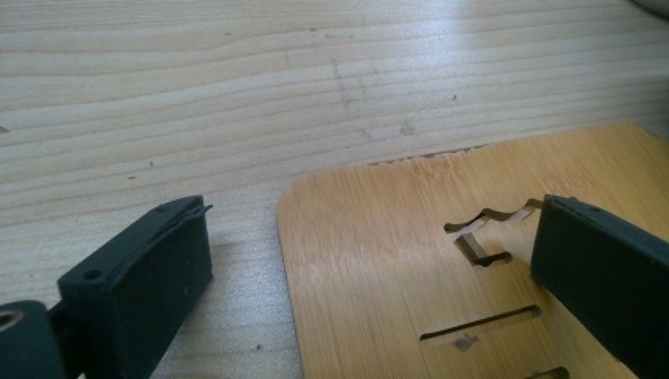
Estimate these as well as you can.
Question: Guess how far the spot at pixel (x=418, y=349) is from the lens. In cm, please. Number only.
Answer: 8.5

Question: Which of the spot at pixel (x=209, y=174) and the spot at pixel (x=32, y=27) is at the front, depth-wise?
Answer: spot at pixel (x=209, y=174)

Question: The spot at pixel (x=455, y=168) — depth, in cm? Number only.
Answer: 11.1

Question: Guess how far the spot at pixel (x=127, y=30) is from the lens. In cm, please. Number only.
Answer: 14.0

